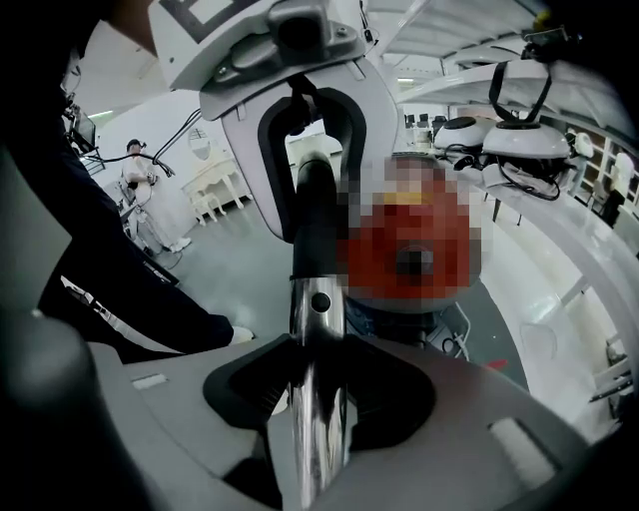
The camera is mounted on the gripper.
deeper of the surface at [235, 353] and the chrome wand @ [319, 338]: the chrome wand @ [319, 338]
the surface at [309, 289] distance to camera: 97 mm
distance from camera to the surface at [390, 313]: 196 mm
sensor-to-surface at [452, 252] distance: 137 mm
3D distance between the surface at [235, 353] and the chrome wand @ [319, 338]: 52 mm
